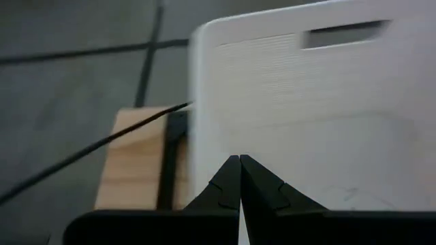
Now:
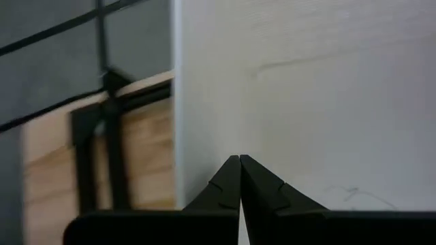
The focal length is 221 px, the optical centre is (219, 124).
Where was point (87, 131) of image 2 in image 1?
[179, 131]
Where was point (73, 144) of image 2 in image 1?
[164, 139]
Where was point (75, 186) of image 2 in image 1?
[155, 176]
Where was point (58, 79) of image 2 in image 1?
[97, 91]
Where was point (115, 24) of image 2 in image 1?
[162, 60]
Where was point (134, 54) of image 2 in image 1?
[173, 86]
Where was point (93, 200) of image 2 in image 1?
[171, 192]
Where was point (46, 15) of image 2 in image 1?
[105, 38]
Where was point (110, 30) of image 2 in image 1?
[156, 62]
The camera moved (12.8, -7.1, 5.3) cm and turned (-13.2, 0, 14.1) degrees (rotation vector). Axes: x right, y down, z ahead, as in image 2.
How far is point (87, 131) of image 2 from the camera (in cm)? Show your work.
Match in image 1: (179, 131)
Lens distortion: small
With the camera's turn undone = (179, 131) rotated by (13.2, 0, -14.1) degrees = (175, 90)
Parallax in x = 175 - 87 = 88 px
Pixels from centre = 175 - 219 = -44 px
Depth = (focal length * move right - pixels from centre * move ahead) / parallax = (221 * 12.8 - (-44) * 5.3) / 88 = (2828.8 - (-233.2)) / 88 = 3062 / 88 = 34.8 cm
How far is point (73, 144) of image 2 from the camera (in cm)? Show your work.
Match in image 1: (164, 139)
Lens distortion: small
With the camera's turn undone = (164, 139) rotated by (13.2, 0, -14.1) degrees = (163, 101)
Parallax in x = 163 - 73 = 90 px
Pixels from centre = 163 - 219 = -56 px
Depth = (focal length * move right - pixels from centre * move ahead) / parallax = (221 * 12.8 - (-56) * 5.3) / 90 = (2828.8 - (-296.8)) / 90 = 3125.6 / 90 = 34.7 cm
